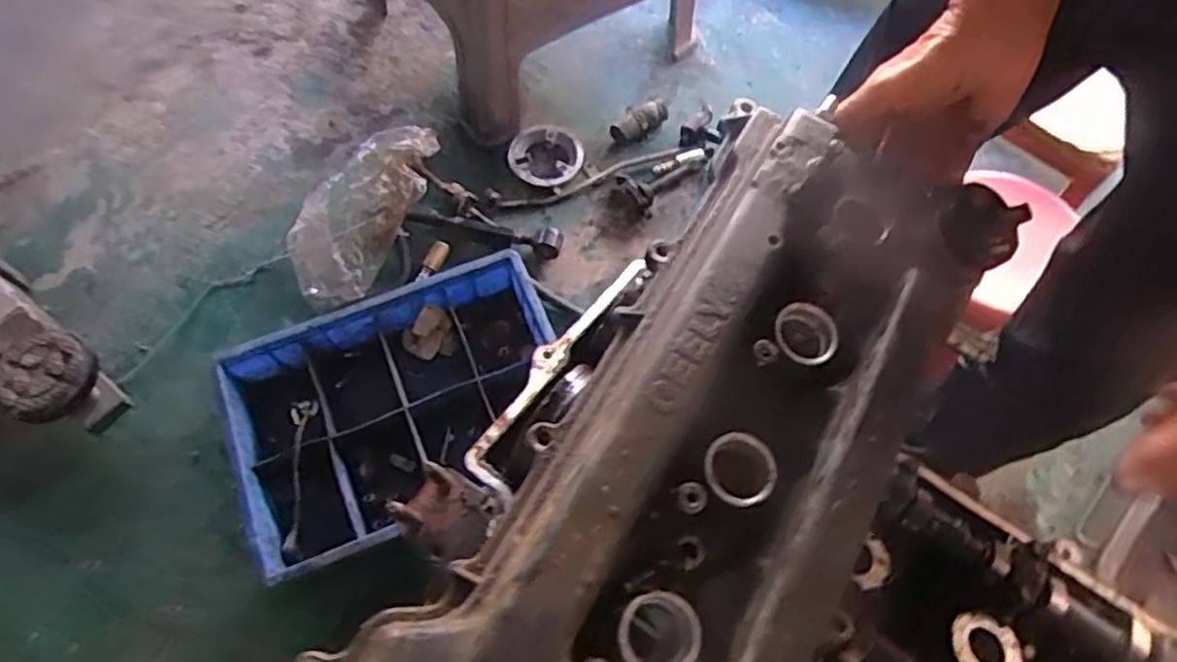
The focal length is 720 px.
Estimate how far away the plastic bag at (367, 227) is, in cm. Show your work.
Edge pixels: (417, 125), (312, 307)
True size ≈ 32.2 cm
Apparent size = √((417 − 312)² + (307 − 125)²) = 210 px
Depth = focal length × true size / apparent size = 720 × 32.2 / 210 = 110.4 cm
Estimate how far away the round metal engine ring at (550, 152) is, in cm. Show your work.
Edge pixels: (506, 156), (584, 156)
True size ≈ 13.0 cm
Apparent size = 584 − 506 = 78 px
Depth = focal length × true size / apparent size = 720 × 13.0 / 78 = 120.0 cm
